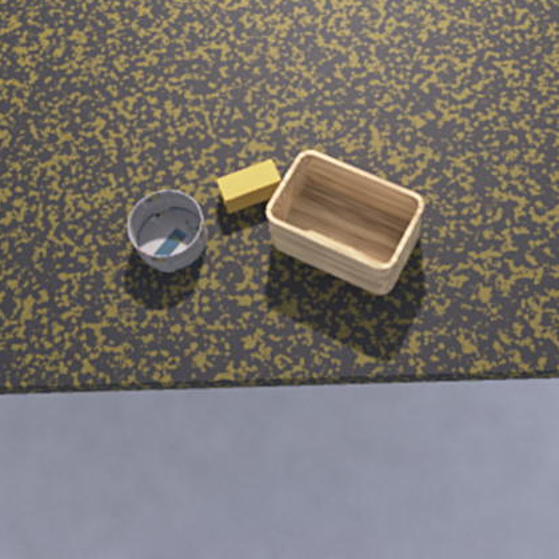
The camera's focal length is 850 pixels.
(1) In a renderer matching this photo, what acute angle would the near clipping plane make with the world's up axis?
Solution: 66°
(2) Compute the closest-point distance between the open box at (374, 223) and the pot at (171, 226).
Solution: 9 cm
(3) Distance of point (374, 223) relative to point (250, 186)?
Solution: 18 cm
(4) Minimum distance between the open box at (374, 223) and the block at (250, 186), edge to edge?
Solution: 2 cm
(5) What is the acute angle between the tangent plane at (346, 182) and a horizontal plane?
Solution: 90°
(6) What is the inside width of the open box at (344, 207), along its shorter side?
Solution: 11 cm
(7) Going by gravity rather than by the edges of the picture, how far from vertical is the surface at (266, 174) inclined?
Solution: 90°
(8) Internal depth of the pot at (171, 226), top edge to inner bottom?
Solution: 5 cm
